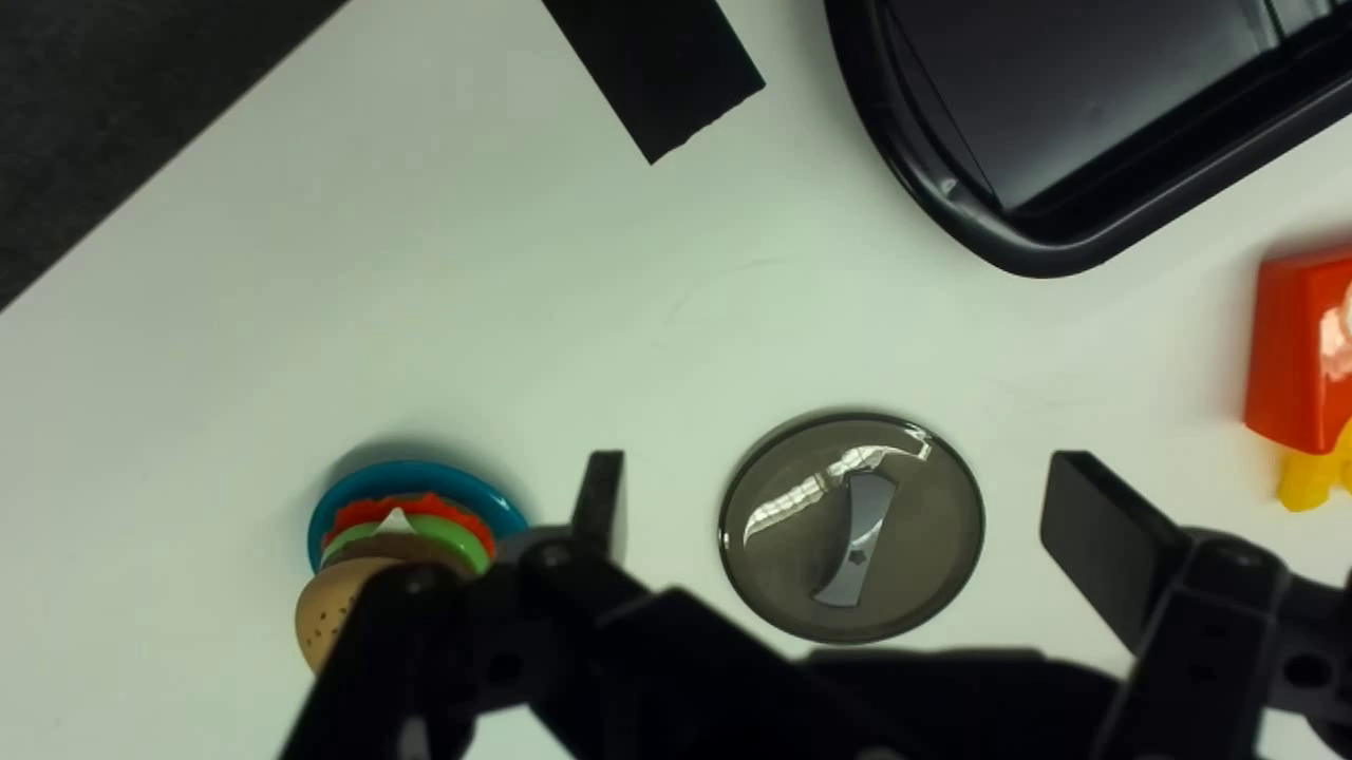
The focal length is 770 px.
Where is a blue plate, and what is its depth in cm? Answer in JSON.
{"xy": [392, 478], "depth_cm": 31.7}
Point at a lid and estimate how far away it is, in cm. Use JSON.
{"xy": [851, 524], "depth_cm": 32.1}
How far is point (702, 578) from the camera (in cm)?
35.0
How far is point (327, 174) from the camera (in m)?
0.292
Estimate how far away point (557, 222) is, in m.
0.295
